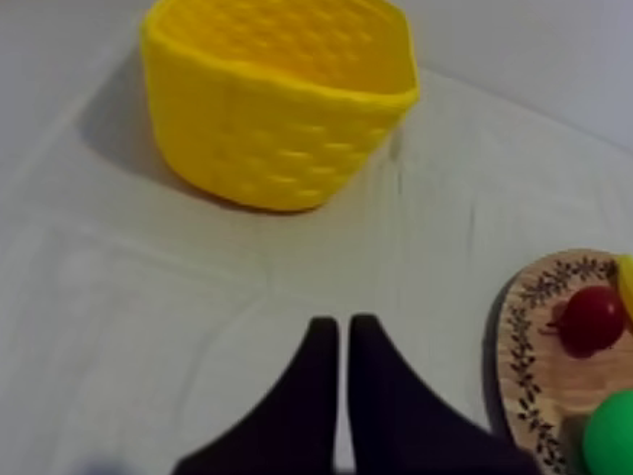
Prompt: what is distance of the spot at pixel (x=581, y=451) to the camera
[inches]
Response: 12.6 in

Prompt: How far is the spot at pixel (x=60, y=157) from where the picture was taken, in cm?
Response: 40.3 cm

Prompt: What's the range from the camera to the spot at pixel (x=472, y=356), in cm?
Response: 36.7 cm

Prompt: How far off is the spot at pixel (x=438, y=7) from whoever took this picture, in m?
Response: 0.612 m

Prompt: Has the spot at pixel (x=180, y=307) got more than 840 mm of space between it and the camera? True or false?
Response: false

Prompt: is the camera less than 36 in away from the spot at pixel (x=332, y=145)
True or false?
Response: true

